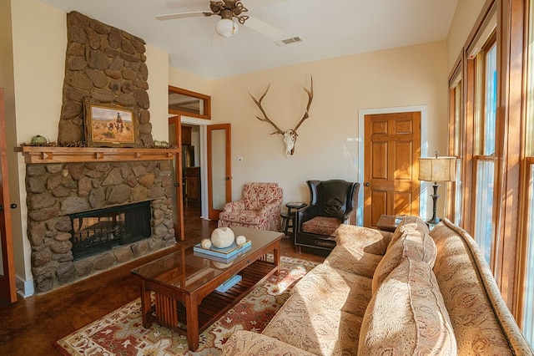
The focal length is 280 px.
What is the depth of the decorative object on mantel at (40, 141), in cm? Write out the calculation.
Opposite edges: (31, 140), (48, 141)
Physical size ~ 16.8 cm
Size in the image = sqrt((48 - 31)**2 + (141 - 140)**2) = 17 px
Distance = focal length * physical size / size in the image = 280 * 16.8 / 17 = 276.7 cm
